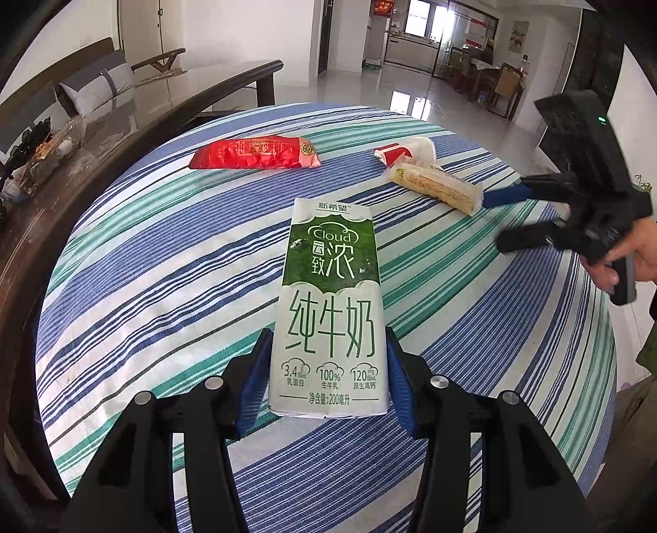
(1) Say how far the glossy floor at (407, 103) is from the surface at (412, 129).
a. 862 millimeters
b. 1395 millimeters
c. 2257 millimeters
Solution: c. 2257 millimeters
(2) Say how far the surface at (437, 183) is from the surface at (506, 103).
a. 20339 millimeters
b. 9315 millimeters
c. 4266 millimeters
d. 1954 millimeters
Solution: c. 4266 millimeters
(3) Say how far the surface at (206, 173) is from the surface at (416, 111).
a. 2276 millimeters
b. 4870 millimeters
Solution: a. 2276 millimeters
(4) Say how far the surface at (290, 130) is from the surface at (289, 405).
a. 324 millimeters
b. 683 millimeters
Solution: a. 324 millimeters
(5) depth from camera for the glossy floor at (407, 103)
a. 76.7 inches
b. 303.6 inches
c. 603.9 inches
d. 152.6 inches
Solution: a. 76.7 inches
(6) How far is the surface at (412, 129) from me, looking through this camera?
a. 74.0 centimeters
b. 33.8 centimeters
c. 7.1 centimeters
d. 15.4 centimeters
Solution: b. 33.8 centimeters
